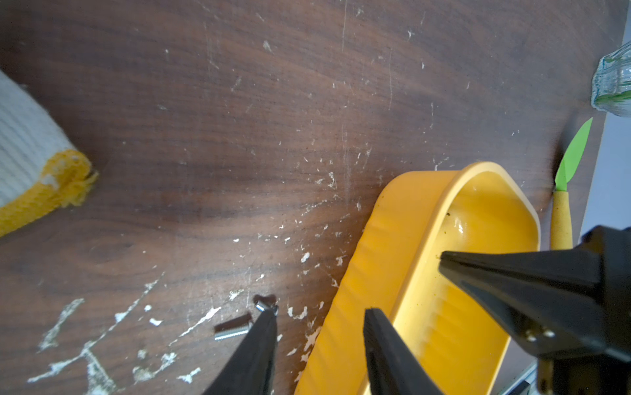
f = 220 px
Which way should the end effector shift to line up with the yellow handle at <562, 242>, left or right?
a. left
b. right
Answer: b.
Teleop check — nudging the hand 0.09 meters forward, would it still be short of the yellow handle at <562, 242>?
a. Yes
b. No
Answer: a.
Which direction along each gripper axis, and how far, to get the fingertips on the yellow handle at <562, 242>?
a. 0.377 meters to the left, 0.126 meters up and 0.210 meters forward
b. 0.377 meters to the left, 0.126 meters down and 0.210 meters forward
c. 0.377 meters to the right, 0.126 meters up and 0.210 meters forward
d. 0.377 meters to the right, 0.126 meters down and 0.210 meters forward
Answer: d.
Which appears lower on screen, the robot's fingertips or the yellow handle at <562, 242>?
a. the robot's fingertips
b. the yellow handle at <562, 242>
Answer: a.
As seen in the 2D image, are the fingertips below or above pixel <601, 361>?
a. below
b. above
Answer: b.
